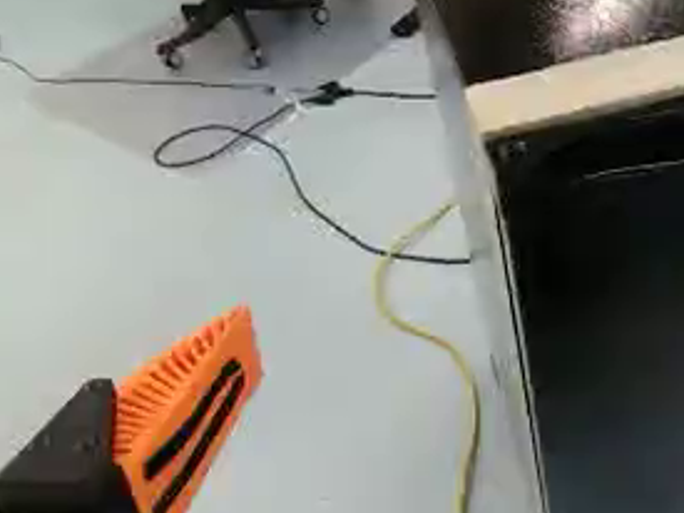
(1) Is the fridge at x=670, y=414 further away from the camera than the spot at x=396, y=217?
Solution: No.
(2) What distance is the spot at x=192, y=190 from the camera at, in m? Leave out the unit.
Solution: 1.772
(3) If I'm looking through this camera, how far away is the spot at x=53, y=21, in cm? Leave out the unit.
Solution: 306.5
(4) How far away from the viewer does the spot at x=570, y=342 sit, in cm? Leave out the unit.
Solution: 37.9
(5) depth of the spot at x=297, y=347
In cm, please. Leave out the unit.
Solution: 127.1
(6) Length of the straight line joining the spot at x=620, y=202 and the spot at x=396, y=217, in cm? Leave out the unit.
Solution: 116.7
